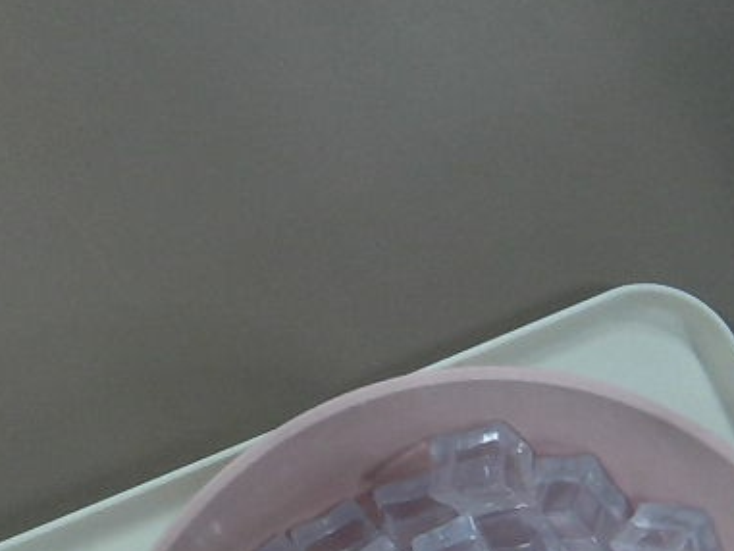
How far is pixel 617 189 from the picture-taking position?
34.6 centimetres

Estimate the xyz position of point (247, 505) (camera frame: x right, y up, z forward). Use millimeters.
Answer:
(-31, -60, 229)

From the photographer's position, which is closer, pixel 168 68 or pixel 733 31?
pixel 168 68

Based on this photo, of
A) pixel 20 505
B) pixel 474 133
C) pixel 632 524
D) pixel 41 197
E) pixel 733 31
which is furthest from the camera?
pixel 733 31

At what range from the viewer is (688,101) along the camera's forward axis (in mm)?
358

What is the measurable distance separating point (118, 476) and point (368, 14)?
196 mm

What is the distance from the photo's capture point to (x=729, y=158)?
35.4cm

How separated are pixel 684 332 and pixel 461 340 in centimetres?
8.2

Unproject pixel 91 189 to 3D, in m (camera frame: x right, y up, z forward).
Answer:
(-0.099, 0.031, 0.323)

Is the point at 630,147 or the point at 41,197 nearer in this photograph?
the point at 41,197

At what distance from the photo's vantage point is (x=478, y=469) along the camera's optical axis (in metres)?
0.258

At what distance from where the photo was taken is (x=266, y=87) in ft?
1.113

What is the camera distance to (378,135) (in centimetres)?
34.0

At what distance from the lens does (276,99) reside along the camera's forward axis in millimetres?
339

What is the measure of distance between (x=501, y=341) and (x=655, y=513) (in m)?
0.083

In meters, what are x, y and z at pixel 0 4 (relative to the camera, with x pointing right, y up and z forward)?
(-0.136, 0.100, 0.335)

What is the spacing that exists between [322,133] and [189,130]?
0.049 m

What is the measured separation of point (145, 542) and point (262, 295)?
0.094 meters

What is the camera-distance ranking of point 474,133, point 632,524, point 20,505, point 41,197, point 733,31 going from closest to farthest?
point 632,524 → point 20,505 → point 41,197 → point 474,133 → point 733,31

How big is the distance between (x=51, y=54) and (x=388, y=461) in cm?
19.5

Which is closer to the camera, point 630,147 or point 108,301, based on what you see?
point 108,301

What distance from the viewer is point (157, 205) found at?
324 millimetres

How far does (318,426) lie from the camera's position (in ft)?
0.701
